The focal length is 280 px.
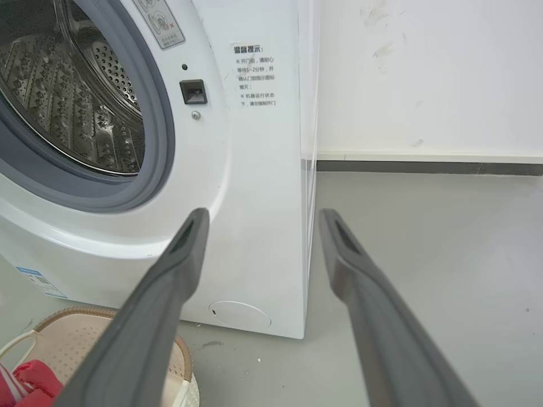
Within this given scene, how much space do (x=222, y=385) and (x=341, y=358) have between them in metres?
0.22

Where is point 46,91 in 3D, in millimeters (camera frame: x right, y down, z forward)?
(-479, -238, 553)

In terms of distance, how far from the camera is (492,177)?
2.818 feet

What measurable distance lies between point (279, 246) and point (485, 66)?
725 mm

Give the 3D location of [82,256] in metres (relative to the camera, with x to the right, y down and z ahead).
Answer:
(-0.322, 0.090, 0.455)

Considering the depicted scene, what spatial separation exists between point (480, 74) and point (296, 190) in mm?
712

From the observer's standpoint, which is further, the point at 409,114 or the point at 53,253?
the point at 409,114

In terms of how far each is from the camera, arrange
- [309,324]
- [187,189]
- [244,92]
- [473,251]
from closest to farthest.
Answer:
[244,92]
[187,189]
[309,324]
[473,251]

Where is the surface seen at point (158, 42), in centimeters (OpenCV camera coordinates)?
(-9.7, -13.9, 23.0)

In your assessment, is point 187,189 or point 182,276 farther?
point 187,189

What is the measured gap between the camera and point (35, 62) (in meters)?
0.52

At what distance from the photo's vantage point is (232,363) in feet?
1.71

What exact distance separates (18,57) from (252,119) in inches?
21.11

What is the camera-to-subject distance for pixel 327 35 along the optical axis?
706 millimetres

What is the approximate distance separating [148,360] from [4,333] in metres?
0.84

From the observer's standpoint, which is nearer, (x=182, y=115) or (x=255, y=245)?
(x=182, y=115)

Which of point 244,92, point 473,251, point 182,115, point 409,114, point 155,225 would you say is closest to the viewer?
point 244,92

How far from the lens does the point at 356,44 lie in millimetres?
709

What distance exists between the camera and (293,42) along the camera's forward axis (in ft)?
0.65

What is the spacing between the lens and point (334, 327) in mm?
561

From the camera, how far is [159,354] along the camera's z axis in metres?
0.06

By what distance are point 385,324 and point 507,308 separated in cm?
68.1

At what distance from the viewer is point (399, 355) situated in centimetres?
6.2
